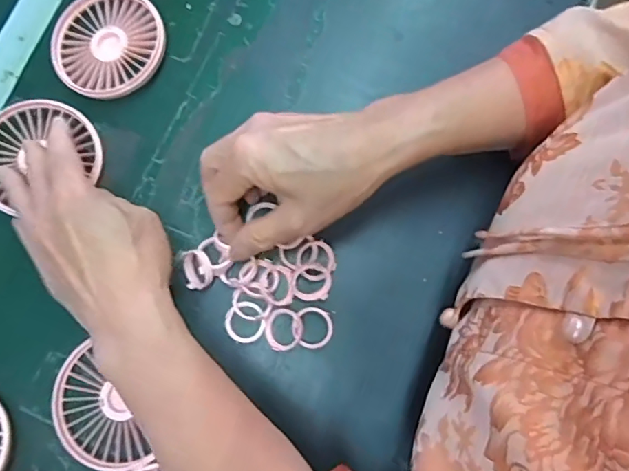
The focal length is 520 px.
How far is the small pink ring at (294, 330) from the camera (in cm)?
35.2
